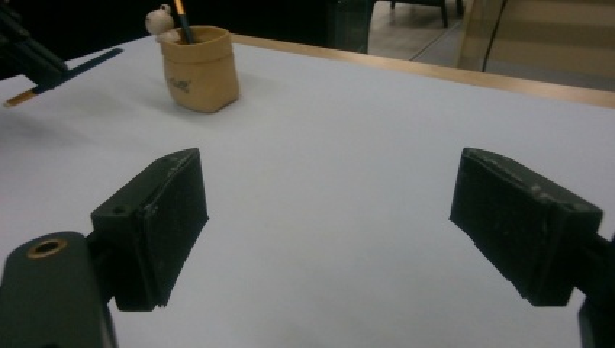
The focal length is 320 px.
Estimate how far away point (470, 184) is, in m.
0.095
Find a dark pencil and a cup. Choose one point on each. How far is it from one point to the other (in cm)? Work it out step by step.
Dark pencil: pixel (184, 26), depth ≈ 35.2 cm
Cup: pixel (199, 63), depth ≈ 32.3 cm
Difference across the image ≈ 5.8 cm
Depth difference = 35.2 - 32.3 = 2.9 cm
Straight-line distance = √(difference across the image² + depth difference²) = √(5.8² + 2.9²) = 6.5 cm
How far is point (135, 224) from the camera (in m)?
0.067
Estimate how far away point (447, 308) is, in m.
0.169
